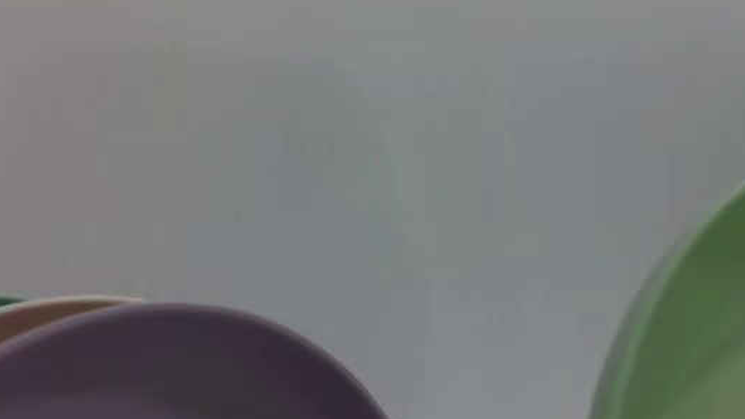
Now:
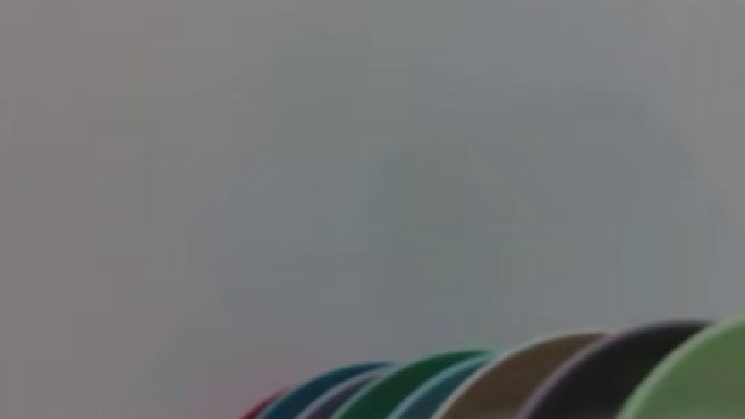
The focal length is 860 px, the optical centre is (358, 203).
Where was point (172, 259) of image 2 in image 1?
out of view
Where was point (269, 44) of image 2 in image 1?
out of view
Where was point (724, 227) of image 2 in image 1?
[380, 232]
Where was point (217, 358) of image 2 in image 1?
out of view
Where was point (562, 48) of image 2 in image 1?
[263, 4]
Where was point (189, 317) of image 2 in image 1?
out of view
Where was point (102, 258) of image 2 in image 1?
out of view
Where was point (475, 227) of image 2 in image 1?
[115, 169]
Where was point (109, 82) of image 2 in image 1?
out of view
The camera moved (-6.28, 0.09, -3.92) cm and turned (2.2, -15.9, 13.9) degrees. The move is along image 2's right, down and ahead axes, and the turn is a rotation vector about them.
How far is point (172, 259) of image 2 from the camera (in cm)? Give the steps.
Match in image 1: out of view, so can't triangulate
Depth ≈ 44.3 cm
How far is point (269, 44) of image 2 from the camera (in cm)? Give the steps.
Match in image 1: out of view, so can't triangulate
Depth ≈ 45.6 cm
